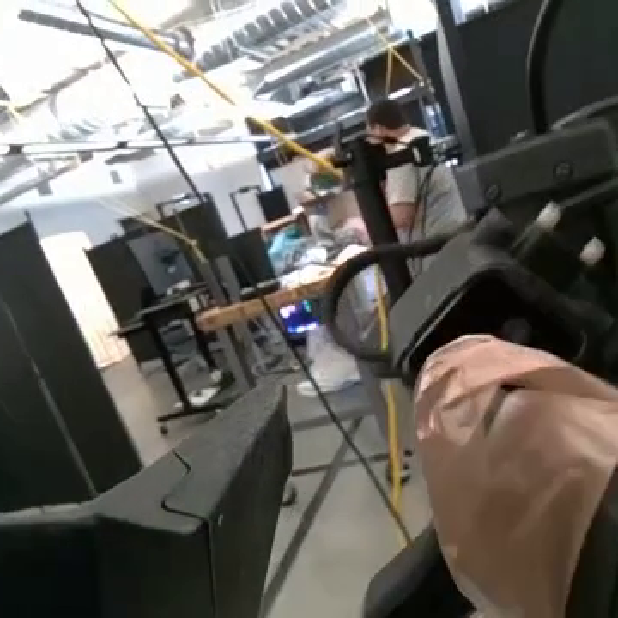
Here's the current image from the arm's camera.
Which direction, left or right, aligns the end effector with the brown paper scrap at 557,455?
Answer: Right for the brown paper scrap at 557,455.
